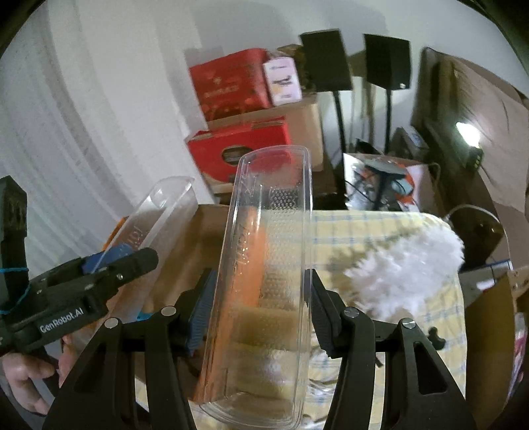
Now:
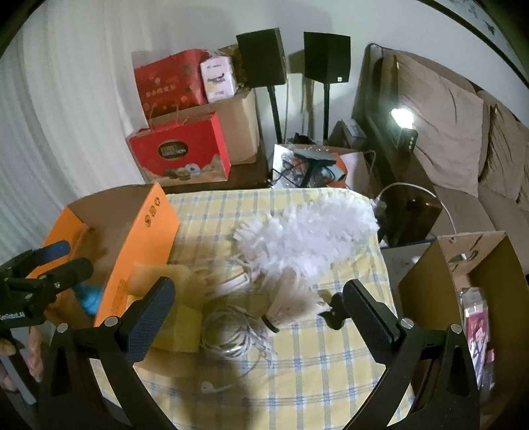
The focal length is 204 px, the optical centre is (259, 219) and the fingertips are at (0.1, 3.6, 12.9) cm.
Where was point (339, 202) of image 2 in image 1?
[440, 238]
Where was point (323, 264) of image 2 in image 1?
[422, 300]
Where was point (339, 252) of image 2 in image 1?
[436, 288]
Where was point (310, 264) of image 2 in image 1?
[415, 301]
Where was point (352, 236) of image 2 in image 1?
[447, 273]
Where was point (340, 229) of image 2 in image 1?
[441, 267]
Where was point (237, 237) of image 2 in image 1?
[350, 274]
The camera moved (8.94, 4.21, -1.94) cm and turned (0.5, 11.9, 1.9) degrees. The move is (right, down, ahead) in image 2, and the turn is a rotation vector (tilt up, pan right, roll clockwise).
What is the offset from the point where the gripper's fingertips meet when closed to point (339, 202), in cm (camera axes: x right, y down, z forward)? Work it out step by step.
Same point in image 1: (440, 238)
Lens distortion: too large to triangulate
Depth ≈ 24.5 cm
Right of the camera ≈ 10.3 cm
Down from the camera ≈ -2.2 cm
From the fingertips = (right, down, depth) - fingertips = (10.3, -2.2, 24.5) - (0.1, 3.6, 12.9) = (10.2, -5.8, 11.6) cm
Between the fingers? no
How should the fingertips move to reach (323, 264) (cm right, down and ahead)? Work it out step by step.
Same point in image 1: (422, 300)
Lens distortion: too large to triangulate
Depth ≈ 23.5 cm
Right of the camera ≈ 7.8 cm
Down from the camera ≈ 5.5 cm
From the fingertips = (right, down, depth) - fingertips = (7.8, 5.5, 23.5) - (0.1, 3.6, 12.9) = (7.7, 1.9, 10.6) cm
Between the fingers? no
